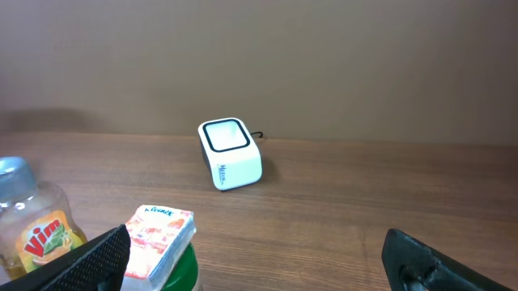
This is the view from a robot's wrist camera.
[INFO] L/R offset to the bottle at (42, 234): Left 0.193 meters.
